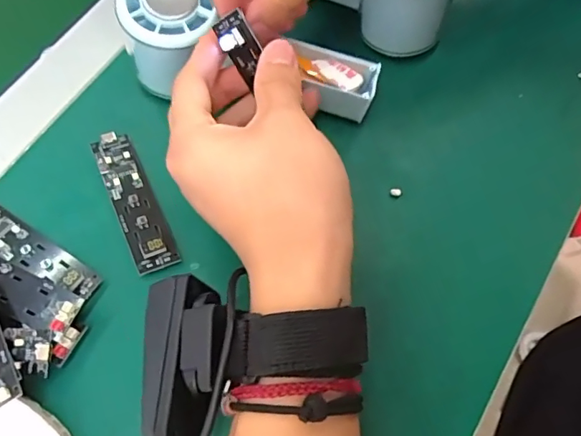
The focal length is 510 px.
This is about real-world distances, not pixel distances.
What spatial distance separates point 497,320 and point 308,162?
14.8 centimetres

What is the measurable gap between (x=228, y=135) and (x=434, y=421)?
17.4 cm

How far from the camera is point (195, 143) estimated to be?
220mm

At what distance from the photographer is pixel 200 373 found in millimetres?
204

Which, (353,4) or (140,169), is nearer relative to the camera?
(140,169)

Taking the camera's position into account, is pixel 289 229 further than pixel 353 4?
No

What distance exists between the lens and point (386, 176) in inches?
11.93

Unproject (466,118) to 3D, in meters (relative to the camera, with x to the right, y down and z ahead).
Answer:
(0.111, -0.063, 0.325)

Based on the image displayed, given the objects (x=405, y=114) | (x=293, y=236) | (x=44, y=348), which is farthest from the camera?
(x=405, y=114)

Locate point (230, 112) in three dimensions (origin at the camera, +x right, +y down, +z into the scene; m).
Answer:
(-0.034, -0.060, 0.288)

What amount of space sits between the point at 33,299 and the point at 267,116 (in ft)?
0.508

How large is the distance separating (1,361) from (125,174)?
118 mm

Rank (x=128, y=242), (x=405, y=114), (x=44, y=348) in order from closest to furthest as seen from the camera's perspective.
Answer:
(x=44, y=348) → (x=128, y=242) → (x=405, y=114)

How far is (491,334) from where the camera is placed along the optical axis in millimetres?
279

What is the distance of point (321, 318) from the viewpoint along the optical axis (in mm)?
196

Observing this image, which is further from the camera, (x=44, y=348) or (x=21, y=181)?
(x=21, y=181)

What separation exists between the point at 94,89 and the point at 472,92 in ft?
0.800

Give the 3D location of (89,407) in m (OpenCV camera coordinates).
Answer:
(-0.102, 0.096, 0.255)

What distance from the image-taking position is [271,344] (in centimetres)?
18.9

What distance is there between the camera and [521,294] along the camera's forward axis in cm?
28.6

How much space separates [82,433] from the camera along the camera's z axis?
25.1 centimetres

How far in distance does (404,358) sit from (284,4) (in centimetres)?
19.5

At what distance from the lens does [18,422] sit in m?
0.237
